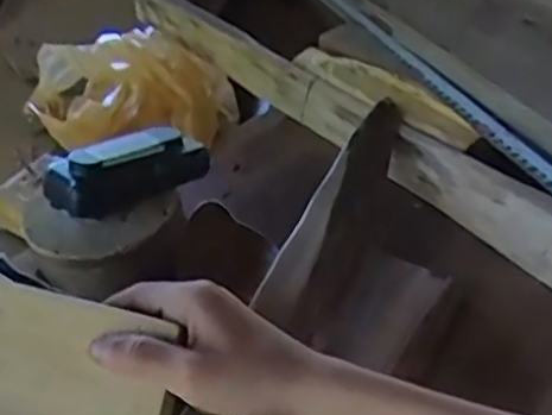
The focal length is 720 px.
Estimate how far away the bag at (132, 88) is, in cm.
73.5
